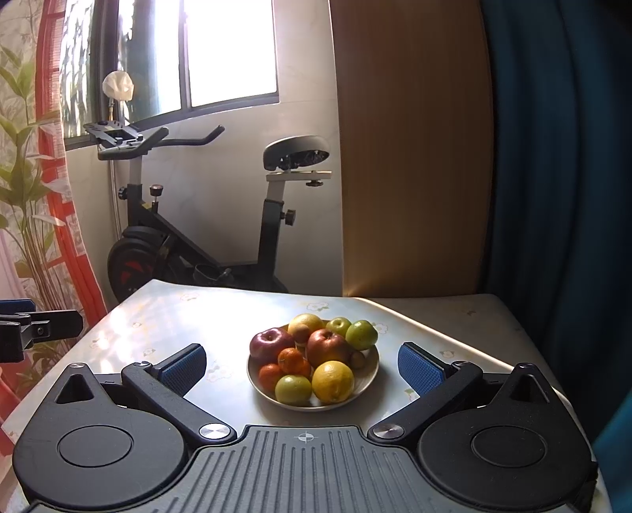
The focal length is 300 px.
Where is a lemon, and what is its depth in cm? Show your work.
Pixel: (332, 380)
Endpoints: (311, 381), (354, 381)
Size in pixels = 354 - 311 = 43 px
Actual size ≈ 5.3 cm
Depth = focal length · actual size / size in pixels = 300 · 5.3 / 43 = 37.0 cm
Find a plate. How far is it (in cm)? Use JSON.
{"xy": [363, 376], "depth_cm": 40.1}
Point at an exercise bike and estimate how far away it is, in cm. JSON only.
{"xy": [152, 248], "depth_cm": 105.3}
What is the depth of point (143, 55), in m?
1.063
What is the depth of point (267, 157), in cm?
75.9
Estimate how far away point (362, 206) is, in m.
0.566
